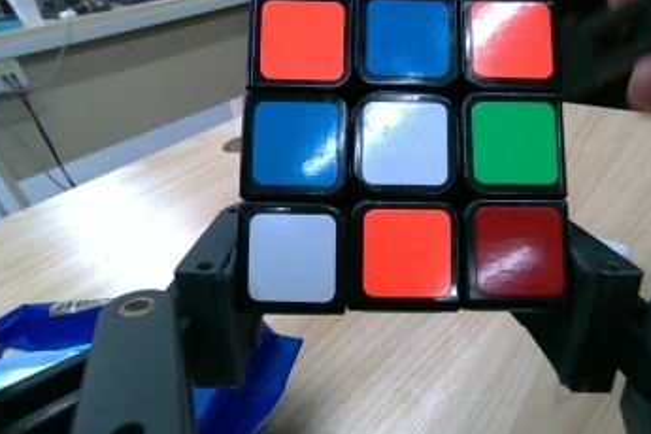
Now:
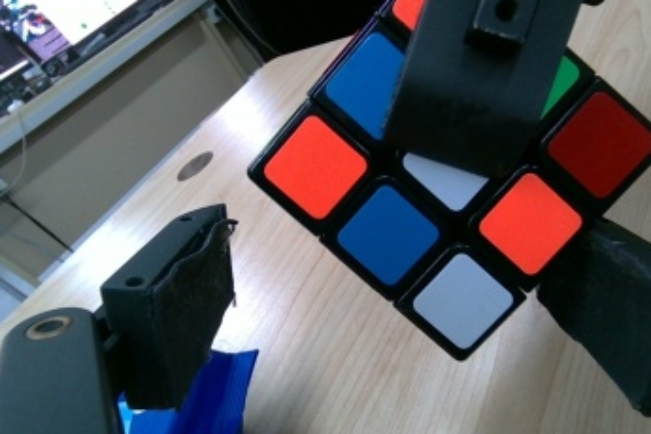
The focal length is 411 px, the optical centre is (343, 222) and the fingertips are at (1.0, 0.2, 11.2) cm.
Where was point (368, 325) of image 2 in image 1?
[397, 353]
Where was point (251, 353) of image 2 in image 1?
[296, 341]
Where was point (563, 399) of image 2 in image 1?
out of view
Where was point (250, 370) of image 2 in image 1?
[292, 356]
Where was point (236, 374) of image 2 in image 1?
[278, 355]
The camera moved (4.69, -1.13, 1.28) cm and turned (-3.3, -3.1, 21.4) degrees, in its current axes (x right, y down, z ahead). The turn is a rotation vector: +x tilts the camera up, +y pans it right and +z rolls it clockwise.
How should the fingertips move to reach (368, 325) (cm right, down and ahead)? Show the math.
Match in image 1: (397, 353)
Lens distortion: small
With the camera's turn undone = (397, 353) rotated by (3.3, 3.1, -21.4) degrees = (458, 297)
Shift in x = 458 − 368 = 90 px
Pixels from centre = 458 − 343 = 115 px
Depth = (focal length × move right − pixels from centre × move ahead) / shift = (411 × 4.69 − 115 × 1.28) / 90 = (1927.59 − 147.2) / 90 = 1780.39 / 90 = 19.8 cm
Right of the camera = (x − centre x) × depth / focal length = (368 − 343) × 19.8 / 411 = 1.2 cm
Down from the camera = (y − centre y) × depth / focal length = (325 − 222) × 19.8 / 411 = 5.0 cm
From the fingertips = (right, down, depth) − fingertips = (1.2, 5.0, 19.8) − (1.0, 0.2, 11.2) = (0.2, 4.8, 8.6) cm
Between the fingers? no
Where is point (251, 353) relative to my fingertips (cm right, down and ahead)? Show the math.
Match in image 1: (296, 341)
Lens distortion: small
With the camera's turn undone = (296, 341) rotated by (3.3, 3.1, -21.4) degrees = (360, 321)
Shift in x = 360 − 251 = 109 px
Pixels from centre = 360 − 343 = 17 px
Depth = (focal length × move right − pixels from centre × move ahead) / shift = (411 × 4.69 − 17 × 1.28) / 109 = (1927.59 − 21.76) / 109 = 1905.83 / 109 = 17.5 cm
Right of the camera = (x − centre x) × depth / focal length = (251 − 343) × 17.5 / 411 = -3.9 cm
Down from the camera = (y − centre y) × depth / focal length = (353 − 222) × 17.5 / 411 = 5.6 cm
From the fingertips = (right, down, depth) − fingertips = (-3.9, 5.6, 17.5) − (1.0, 0.2, 11.2) = (-4.9, 5.4, 6.3) cm
Between the fingers? no
